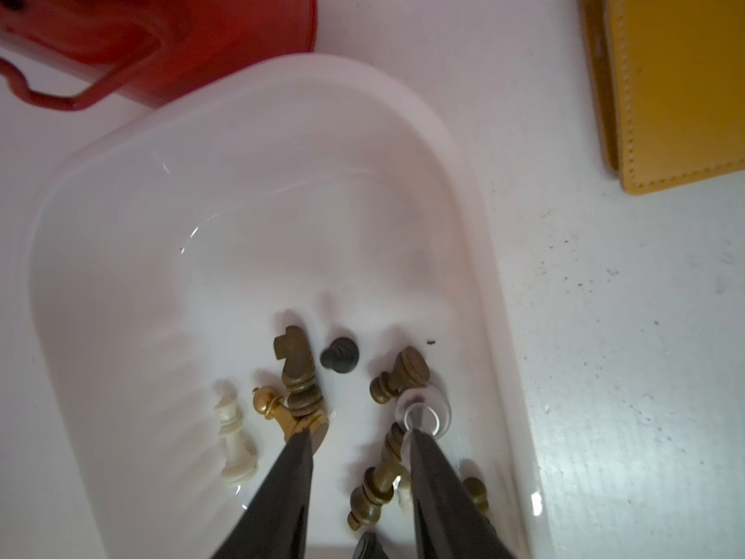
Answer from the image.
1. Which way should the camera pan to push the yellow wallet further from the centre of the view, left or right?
left
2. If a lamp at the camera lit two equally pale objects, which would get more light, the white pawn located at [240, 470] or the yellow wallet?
the yellow wallet
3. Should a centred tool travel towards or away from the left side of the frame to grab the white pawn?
towards
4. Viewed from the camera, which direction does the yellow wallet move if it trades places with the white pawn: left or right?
left
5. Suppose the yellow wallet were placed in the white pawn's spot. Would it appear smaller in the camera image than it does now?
yes
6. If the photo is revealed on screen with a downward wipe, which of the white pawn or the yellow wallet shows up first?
the yellow wallet
